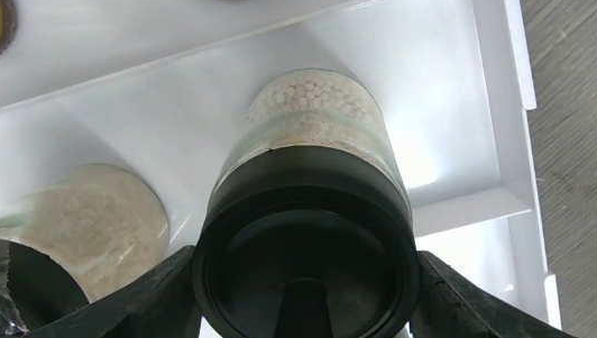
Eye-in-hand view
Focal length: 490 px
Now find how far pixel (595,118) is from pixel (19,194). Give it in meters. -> About 0.284 meters, straight-line.
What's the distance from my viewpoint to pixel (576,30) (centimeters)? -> That's 21.7 centimeters.
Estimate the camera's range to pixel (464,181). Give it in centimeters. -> About 23.6 centimeters from the camera.
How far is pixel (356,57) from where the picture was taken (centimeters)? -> 22.1 centimeters, roughly.
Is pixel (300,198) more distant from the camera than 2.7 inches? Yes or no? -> Yes.
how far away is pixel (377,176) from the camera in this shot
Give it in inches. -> I'd say 4.7 inches.
